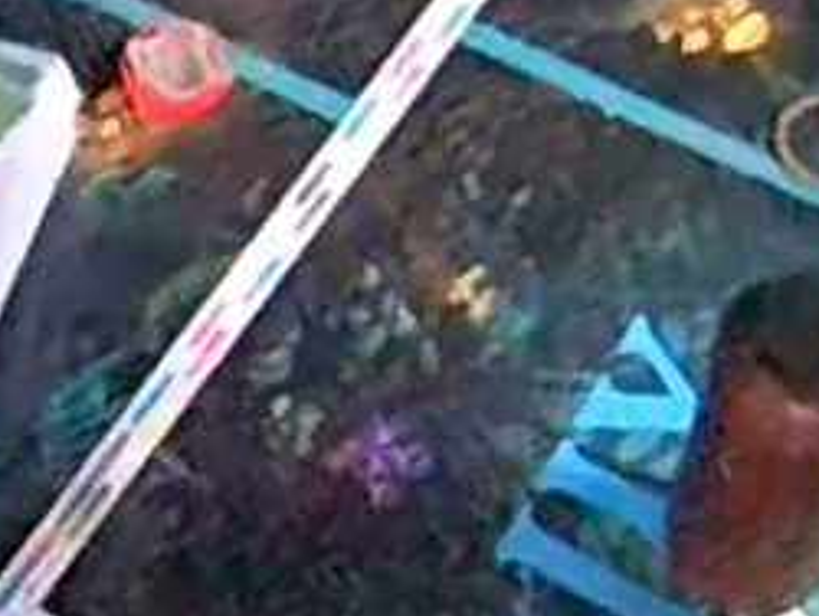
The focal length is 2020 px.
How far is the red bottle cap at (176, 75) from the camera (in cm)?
59.6
